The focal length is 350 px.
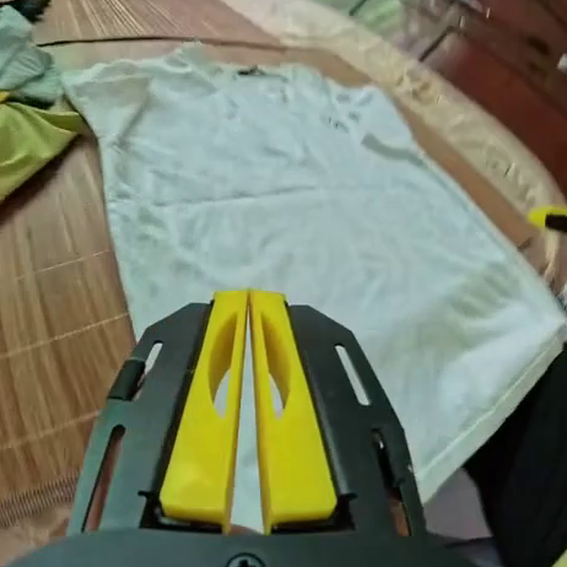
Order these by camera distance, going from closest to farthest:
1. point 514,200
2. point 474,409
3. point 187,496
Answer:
1. point 187,496
2. point 474,409
3. point 514,200

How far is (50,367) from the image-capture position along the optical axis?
0.24 metres

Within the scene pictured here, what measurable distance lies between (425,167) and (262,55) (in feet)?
1.69

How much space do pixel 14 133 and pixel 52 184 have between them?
0.09m

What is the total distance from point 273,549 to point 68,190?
441 millimetres

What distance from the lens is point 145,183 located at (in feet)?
1.30

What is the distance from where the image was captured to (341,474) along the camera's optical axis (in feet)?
0.21

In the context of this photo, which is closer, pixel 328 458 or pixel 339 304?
pixel 328 458

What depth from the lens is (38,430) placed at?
0.21 meters

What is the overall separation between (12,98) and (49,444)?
486mm

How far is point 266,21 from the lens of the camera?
1.07 metres

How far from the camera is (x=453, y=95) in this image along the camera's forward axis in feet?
3.11

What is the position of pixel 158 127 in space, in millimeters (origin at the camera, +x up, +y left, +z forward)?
(242, 185, 479)

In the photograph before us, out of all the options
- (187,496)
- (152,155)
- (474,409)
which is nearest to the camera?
(187,496)

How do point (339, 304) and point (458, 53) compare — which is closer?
point (339, 304)

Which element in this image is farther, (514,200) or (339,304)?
(514,200)

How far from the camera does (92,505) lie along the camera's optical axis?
0.180ft

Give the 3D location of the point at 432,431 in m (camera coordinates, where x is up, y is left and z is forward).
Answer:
(-0.150, -0.158, 0.324)

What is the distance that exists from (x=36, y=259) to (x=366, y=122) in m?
0.70

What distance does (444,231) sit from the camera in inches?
22.41

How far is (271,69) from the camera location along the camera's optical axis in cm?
75.0

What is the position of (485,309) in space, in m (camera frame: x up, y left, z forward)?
(-0.036, -0.304, 0.474)

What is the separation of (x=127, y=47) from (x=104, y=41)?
0.07 m
